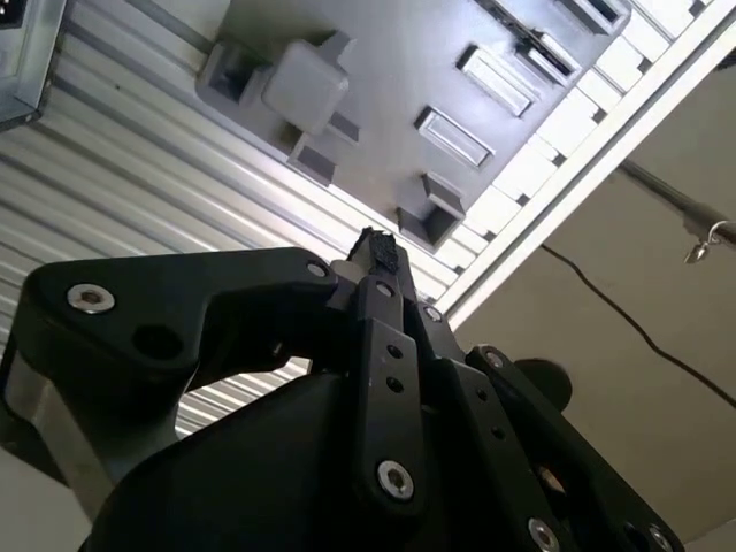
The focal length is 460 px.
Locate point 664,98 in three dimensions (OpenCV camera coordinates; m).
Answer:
(0.209, -0.124, 0.317)

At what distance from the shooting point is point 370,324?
95 mm

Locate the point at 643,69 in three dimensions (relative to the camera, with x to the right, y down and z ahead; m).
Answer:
(0.191, -0.142, 0.311)

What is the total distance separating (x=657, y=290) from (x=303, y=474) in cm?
158.5

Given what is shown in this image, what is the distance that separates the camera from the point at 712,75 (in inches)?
41.05

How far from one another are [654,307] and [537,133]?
134.1 cm

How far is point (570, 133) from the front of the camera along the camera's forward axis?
1.093 ft

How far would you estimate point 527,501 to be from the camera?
0.225 feet

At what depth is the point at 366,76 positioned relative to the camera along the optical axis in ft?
1.006

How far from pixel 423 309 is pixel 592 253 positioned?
4.401 feet

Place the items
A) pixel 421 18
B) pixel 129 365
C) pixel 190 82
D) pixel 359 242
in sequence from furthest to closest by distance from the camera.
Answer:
1. pixel 190 82
2. pixel 421 18
3. pixel 359 242
4. pixel 129 365

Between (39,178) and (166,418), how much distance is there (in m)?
0.375

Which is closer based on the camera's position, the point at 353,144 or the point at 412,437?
the point at 412,437

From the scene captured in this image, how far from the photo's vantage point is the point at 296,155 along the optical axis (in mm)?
300

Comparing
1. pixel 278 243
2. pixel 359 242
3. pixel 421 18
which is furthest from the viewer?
pixel 278 243

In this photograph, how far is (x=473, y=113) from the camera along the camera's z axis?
1.044ft

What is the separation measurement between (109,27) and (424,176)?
9.28 inches

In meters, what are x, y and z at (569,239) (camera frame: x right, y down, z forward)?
(0.573, -0.099, 1.279)

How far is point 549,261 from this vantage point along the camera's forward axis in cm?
131.5

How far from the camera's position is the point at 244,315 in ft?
0.306

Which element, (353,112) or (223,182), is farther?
(223,182)

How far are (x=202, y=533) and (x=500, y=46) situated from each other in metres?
0.321

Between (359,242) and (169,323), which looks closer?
(169,323)
